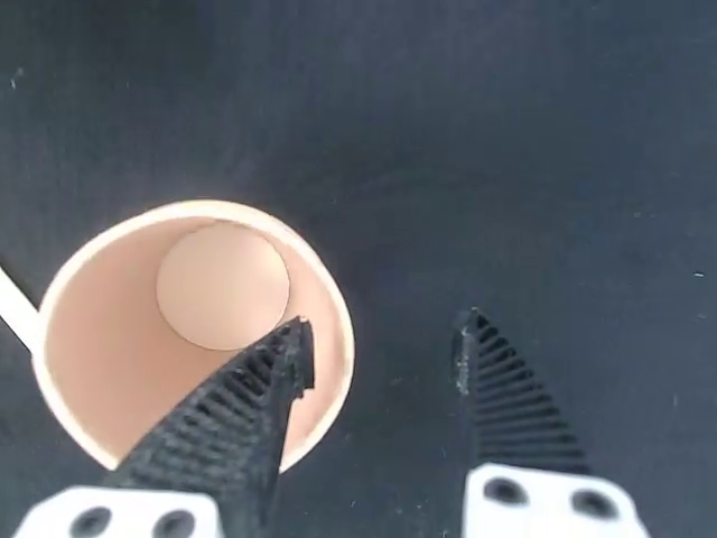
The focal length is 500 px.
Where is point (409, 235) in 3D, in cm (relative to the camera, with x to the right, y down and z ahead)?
(1.9, -1.6, 24.1)

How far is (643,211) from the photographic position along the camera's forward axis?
26.0 cm

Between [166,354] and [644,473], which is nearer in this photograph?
[166,354]

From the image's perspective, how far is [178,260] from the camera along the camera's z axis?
0.696ft

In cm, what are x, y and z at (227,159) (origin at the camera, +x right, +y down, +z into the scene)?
(-6.2, -4.8, 22.2)

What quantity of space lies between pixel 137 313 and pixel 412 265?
12.2 centimetres

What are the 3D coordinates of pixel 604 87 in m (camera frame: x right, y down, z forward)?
(0.114, -0.088, 0.247)

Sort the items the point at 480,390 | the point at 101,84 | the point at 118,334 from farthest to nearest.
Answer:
the point at 101,84, the point at 118,334, the point at 480,390

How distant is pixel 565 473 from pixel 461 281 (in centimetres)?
16.8

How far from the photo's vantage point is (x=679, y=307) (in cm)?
27.4

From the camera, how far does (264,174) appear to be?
8.87 inches

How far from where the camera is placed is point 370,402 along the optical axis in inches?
9.91

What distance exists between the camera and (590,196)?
0.834ft

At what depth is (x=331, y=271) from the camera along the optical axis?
0.237m

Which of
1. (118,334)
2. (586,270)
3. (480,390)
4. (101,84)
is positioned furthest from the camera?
(586,270)

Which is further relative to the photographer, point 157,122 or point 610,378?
point 610,378

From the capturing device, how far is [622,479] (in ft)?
0.939

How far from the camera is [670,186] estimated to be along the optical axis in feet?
0.856

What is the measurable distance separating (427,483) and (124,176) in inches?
8.20

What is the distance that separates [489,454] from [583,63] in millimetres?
219

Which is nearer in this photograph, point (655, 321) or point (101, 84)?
point (101, 84)

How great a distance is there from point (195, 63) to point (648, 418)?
29.3 centimetres
